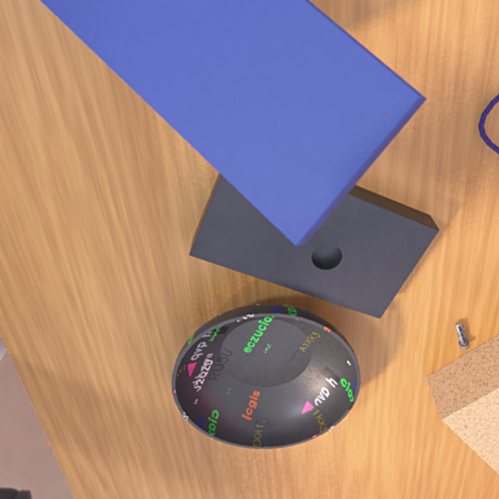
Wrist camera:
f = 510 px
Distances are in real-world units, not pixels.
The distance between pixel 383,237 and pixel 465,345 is 12.6 cm.
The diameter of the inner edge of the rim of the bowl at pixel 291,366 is 12.2 cm.
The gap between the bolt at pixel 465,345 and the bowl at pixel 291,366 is 7.9 cm.
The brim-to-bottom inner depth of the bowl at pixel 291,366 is 3.2 cm.
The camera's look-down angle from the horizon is 59 degrees.
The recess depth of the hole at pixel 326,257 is 0.7 cm.
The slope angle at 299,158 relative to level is 33 degrees.
